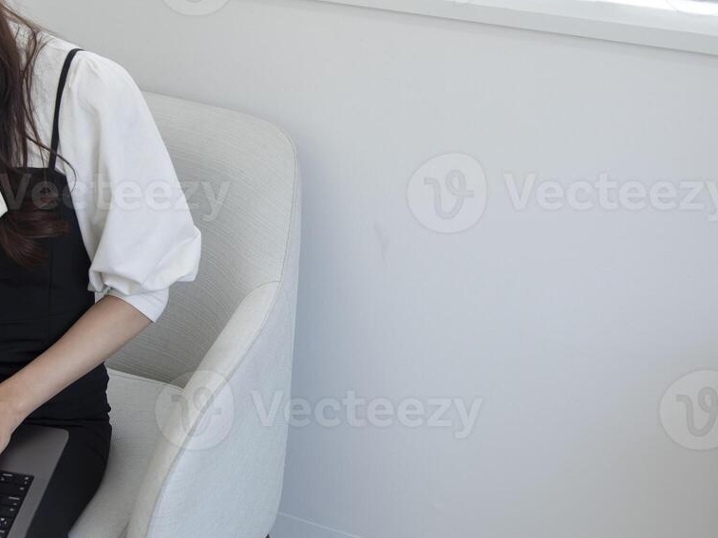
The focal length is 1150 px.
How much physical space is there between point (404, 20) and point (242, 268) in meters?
0.43

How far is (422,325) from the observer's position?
1.84 meters

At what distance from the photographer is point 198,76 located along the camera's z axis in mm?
1856

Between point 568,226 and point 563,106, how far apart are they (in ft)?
0.58

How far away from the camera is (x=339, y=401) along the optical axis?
77.1 inches

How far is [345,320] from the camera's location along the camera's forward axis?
1.90 meters

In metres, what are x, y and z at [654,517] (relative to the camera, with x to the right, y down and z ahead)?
(0.44, 0.37, 1.80)

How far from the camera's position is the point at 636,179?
1635mm

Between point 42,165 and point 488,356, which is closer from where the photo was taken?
point 42,165

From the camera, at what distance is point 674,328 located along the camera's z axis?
1.68 meters

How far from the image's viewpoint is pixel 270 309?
1541 mm

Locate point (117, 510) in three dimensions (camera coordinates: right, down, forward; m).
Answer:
(-0.31, 0.31, 1.48)

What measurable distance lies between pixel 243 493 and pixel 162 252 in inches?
13.9

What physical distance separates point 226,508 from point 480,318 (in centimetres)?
52

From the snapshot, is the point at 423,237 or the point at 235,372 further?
the point at 423,237

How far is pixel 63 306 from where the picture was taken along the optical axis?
1509 mm

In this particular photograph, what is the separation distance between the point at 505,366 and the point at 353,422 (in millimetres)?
297

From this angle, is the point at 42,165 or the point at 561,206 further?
the point at 561,206

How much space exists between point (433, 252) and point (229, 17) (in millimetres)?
489

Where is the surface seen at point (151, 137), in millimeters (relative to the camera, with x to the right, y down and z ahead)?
(-267, -170, 1462)

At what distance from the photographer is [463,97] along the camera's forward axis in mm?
1686
